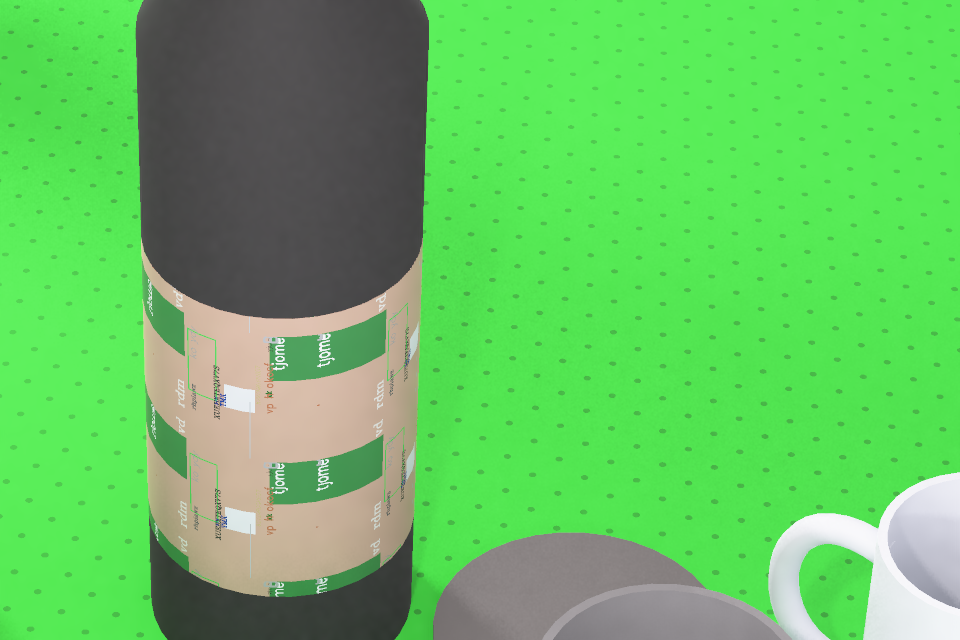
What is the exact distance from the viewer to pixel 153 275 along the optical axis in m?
1.146

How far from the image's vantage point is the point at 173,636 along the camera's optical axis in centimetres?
123.4

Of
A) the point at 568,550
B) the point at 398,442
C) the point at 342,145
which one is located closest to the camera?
the point at 342,145

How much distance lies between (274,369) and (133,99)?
36.4cm

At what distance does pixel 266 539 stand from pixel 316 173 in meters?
0.145

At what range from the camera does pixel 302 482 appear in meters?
1.169

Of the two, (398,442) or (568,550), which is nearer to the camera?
(398,442)

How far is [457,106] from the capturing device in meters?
1.484

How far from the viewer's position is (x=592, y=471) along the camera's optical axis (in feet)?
4.310

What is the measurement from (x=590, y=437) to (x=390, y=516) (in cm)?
14.4

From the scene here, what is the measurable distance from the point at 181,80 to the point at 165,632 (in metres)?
0.232

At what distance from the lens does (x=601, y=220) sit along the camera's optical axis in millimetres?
1429

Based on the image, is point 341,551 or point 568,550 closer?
point 341,551

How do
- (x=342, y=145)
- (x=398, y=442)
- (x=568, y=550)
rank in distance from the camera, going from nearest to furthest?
(x=342, y=145)
(x=398, y=442)
(x=568, y=550)

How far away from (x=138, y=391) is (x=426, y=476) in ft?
0.369

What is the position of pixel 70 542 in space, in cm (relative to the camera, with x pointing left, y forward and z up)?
(14.1, 127.5, -7.6)

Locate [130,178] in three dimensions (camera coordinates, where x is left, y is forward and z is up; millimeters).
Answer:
(135, 1439, 55)

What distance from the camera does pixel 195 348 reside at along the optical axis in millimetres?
1145

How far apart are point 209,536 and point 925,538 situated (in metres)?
0.229

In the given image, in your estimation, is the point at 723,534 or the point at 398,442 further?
the point at 723,534

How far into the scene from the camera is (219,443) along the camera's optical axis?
1163mm

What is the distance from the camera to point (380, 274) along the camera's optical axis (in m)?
1.133

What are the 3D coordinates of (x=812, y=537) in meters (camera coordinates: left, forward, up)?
(-0.106, 1.179, -0.069)
